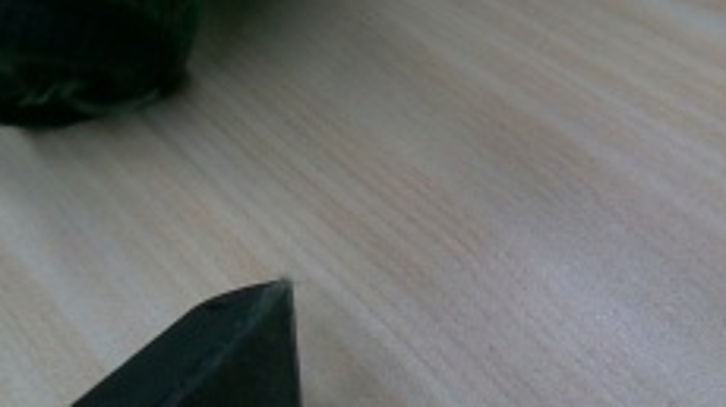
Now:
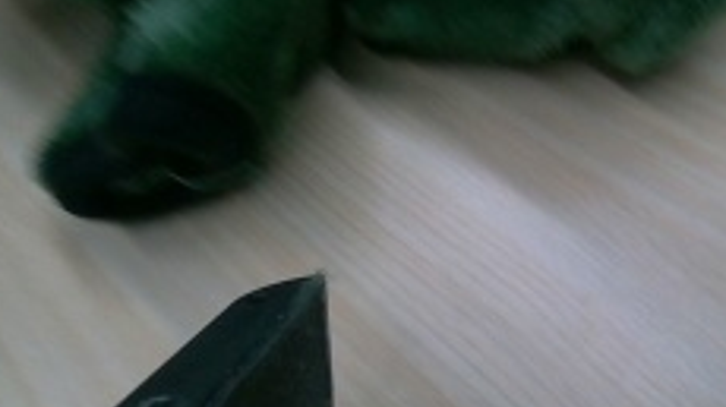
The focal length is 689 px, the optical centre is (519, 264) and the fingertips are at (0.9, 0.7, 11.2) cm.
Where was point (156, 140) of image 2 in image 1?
[38, 57]
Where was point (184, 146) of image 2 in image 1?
[75, 64]
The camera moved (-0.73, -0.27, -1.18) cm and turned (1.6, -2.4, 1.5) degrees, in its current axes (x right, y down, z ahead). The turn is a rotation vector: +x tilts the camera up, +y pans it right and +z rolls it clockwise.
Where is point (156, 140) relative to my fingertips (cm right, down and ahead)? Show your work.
Match in image 1: (38, 57)
Lens distortion: small
Corrected for the turn = (38, 57) rotated by (-1.6, 2.4, -1.5) degrees = (78, 95)
Parallax in x = 78 − 156 = -78 px
Pixels from centre = 78 − 519 = -441 px
Depth = (focal length × move right − pixels from centre × move ahead) / parallax = (689 × (-0.73) − (-441) × (-1.18)) / (-78) = (-502.97 − 520.38) / (-78) = -1023.35 / (-78) = 13.1 cm
Right of the camera = (x − centre x) × depth / focal length = (156 − 519) × 13.1 / 689 = -6.9 cm
Down from the camera = (y − centre y) × depth / focal length = (140 − 264) × 13.1 / 689 = -2.4 cm
Offset = (right, down, depth) − fingertips = (-6.9, -2.4, 13.1) − (0.9, 0.7, 11.2) = (-7.8, -3.1, 1.9) cm
If I closed now, would that point be between the fingertips? no
